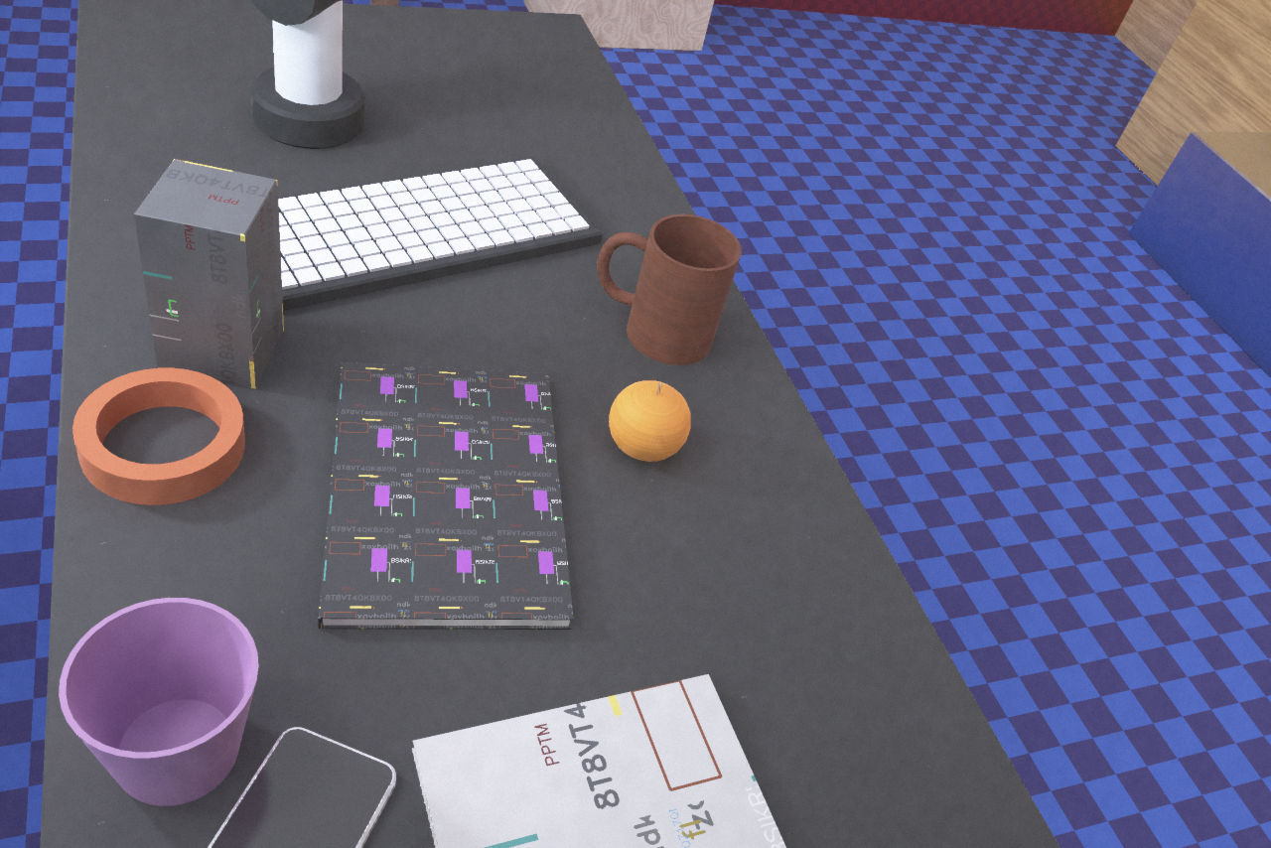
**which one is more distant the book at pixel 444,502 or the point at 1119,842**
The point at 1119,842 is deeper.

**which one is more distant the keyboard at pixel 423,228 or the point at 190,633**
The keyboard at pixel 423,228 is deeper.

**which one is more distant the point at 236,41 or the mug at pixel 675,289**
The point at 236,41 is deeper.

**which one is more distant the point at 400,161 or the point at 268,781**
The point at 400,161 is deeper.

**How far is the point at 896,129 from where the picture was taken?**
2.855 metres from the camera.

